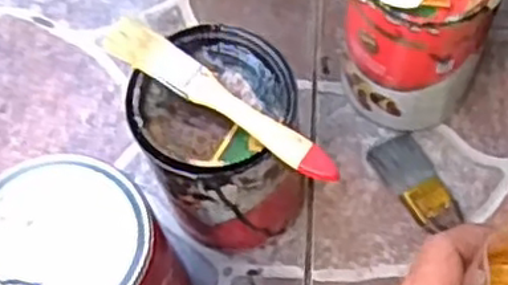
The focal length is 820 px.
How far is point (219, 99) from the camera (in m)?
0.47
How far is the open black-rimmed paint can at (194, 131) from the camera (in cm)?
54.0
